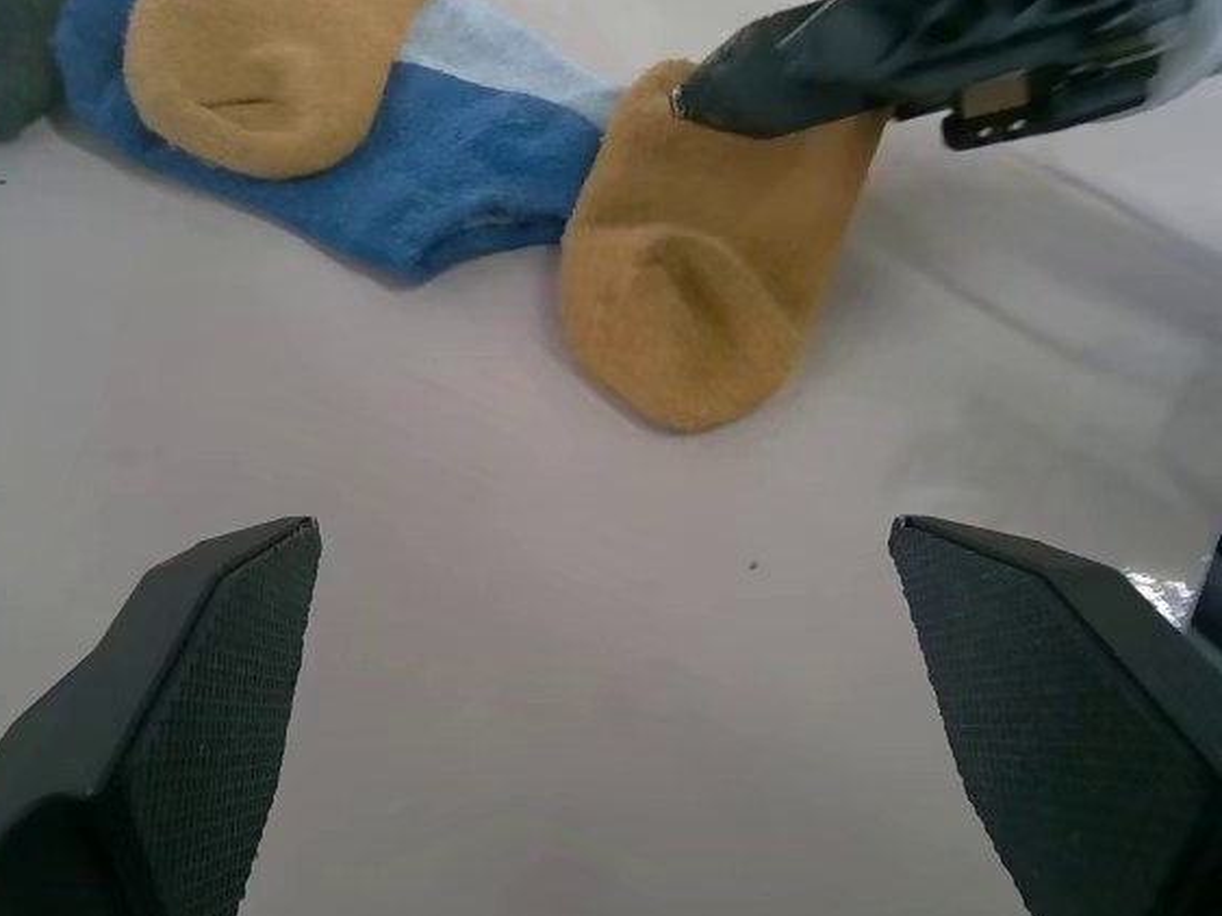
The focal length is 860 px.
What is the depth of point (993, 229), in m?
0.275
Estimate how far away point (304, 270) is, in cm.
22.1
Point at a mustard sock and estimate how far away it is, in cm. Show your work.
Position in the image: (702, 285)
Edges: (577, 197), (825, 289)
Size in the image = √((825 - 577)² + (289 - 197)²) = 265 px
True size ≈ 7.1 cm
Distance from the camera = focal length · true size / size in the image = 860 · 7.1 / 265 = 23.0 cm
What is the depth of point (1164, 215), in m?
0.295
